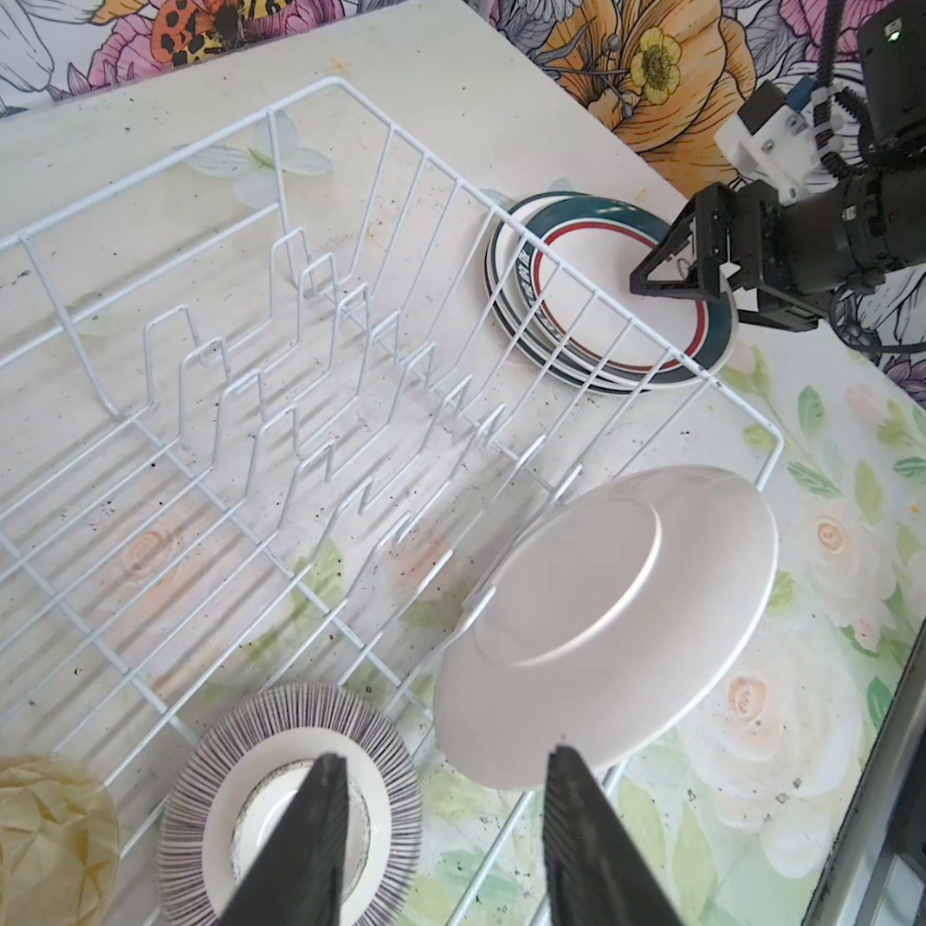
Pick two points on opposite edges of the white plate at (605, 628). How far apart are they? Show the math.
Actual size ≈ 16.7 cm
Edge pixels: (459, 772), (749, 482)
Size in the image = √((749 - 459)² + (772 - 482)²) = 410 px
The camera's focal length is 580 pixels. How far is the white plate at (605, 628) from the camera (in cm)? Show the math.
Depth = focal length × actual size / size in the image = 580 × 16.7 / 410 = 23.6 cm
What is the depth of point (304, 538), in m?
0.34
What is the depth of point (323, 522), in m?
0.35
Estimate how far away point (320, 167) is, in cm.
48.0
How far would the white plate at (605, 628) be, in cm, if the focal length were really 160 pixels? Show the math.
Depth = focal length × actual size / size in the image = 160 × 16.7 / 410 = 6.5 cm
